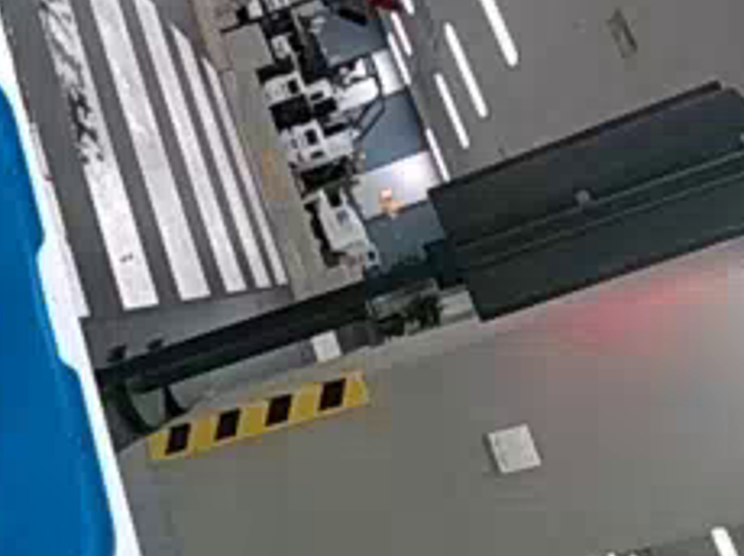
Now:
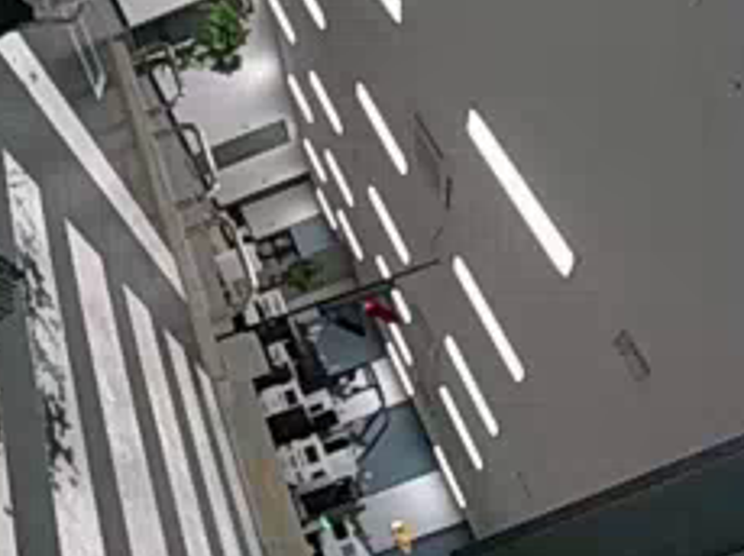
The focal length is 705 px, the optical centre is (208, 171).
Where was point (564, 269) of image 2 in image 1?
out of view
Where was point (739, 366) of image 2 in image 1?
[720, 40]
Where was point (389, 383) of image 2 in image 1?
[388, 72]
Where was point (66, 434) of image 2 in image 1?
[88, 117]
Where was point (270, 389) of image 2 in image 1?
[273, 79]
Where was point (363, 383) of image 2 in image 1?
[363, 73]
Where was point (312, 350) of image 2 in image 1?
[314, 42]
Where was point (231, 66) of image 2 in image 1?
out of view
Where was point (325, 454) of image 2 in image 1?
[323, 137]
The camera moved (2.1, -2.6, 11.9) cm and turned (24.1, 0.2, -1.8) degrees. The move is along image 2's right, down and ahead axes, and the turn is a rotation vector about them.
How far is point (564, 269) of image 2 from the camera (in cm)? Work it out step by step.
Match in image 1: out of view, so can't triangulate
Estimated depth ≈ 429.5 cm
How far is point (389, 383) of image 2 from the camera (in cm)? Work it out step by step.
Match in image 1: (388, 72)
Lens distortion: small
With the camera's turn undone = (388, 72) rotated by (-24.1, -0.2, 1.8) degrees = (389, 380)
Shift in y = 380 - 383 = -3 px, too small to triangulate
Estimated depth ≈ 993.9 cm
